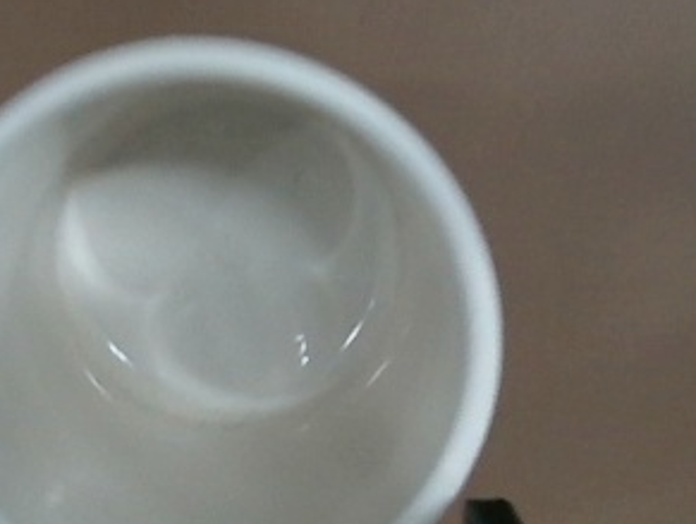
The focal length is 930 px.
<question>From where this photo was taken, how far away is the surface at (130, 293)? Answer in a sentence.</question>
<answer>Measured from the camera, the surface at (130, 293) is 0.224 m away.</answer>
<question>Point to a mug.</question>
<answer>(202, 324)</answer>
<question>Estimate the distance that separates the surface at (644, 271) and the surface at (391, 436). Answer in a sentence.</question>
<answer>Measured in 3D, the distance from the surface at (644, 271) to the surface at (391, 436) is 0.079 m.</answer>
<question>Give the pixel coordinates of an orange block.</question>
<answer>I can't see the orange block here.</answer>
